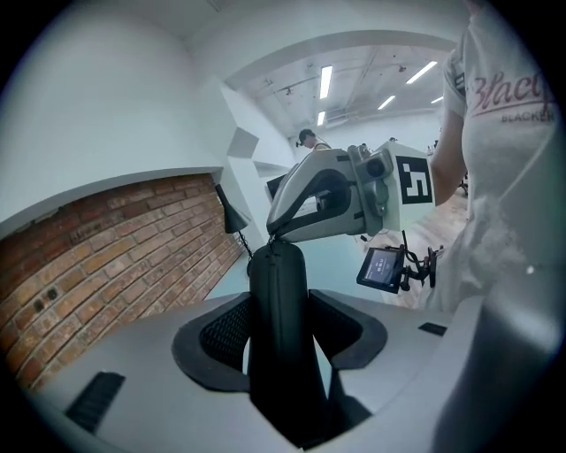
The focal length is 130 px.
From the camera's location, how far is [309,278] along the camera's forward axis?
1.748 feet

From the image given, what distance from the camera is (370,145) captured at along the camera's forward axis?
136.94 inches

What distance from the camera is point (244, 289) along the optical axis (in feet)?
2.030

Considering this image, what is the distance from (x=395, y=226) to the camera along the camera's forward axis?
4.38 inches
